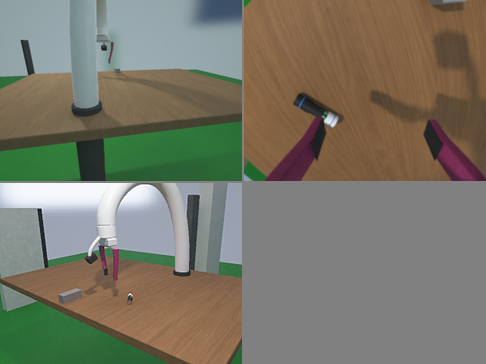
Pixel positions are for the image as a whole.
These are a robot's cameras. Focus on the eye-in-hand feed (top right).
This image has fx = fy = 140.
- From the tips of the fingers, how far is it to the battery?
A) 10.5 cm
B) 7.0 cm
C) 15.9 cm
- A
